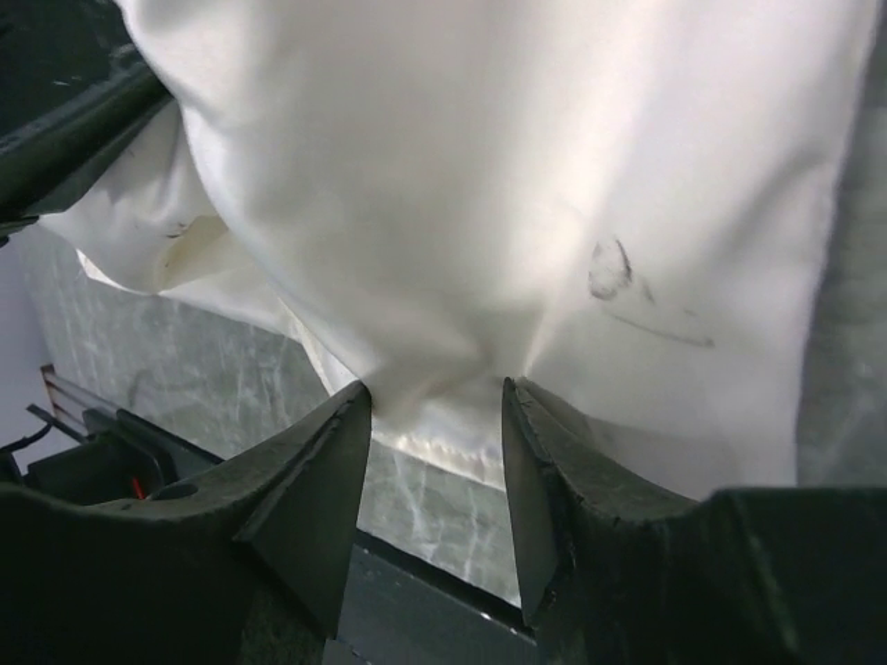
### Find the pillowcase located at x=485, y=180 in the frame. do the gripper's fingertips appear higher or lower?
Lower

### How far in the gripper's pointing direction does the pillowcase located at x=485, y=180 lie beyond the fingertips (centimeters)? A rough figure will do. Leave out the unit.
3

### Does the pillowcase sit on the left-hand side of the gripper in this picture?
Nope

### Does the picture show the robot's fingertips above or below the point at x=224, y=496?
Above

